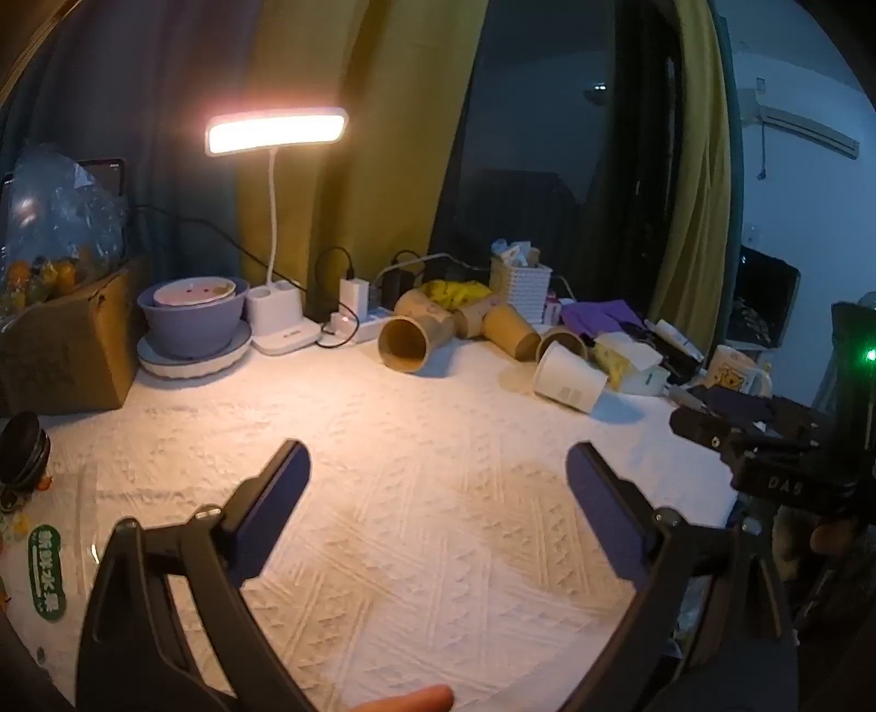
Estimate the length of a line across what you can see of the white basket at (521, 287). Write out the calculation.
Real size ≈ 11.9 cm
Edges: (489, 285), (546, 295)
Apparent size = √((546 − 489)² + (295 − 285)²) = 58 px
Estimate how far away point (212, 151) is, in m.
0.234
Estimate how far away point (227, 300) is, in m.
0.345
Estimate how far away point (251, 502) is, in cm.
7.3
